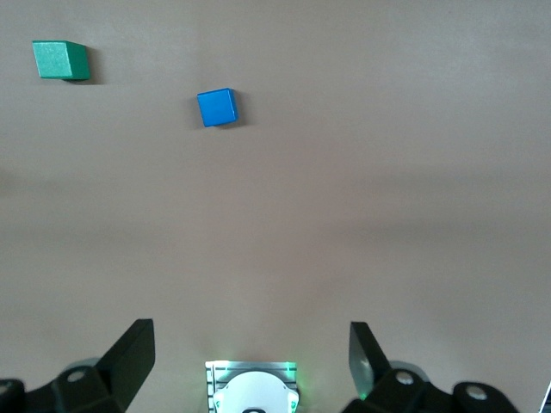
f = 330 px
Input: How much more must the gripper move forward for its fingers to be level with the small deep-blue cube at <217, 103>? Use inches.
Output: Approximately 14.1 in.
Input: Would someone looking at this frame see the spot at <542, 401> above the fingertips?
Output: No.
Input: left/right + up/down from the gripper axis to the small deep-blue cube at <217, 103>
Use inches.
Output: 3.0 in left and 6.9 in up.
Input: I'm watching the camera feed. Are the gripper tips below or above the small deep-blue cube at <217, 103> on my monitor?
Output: Below.
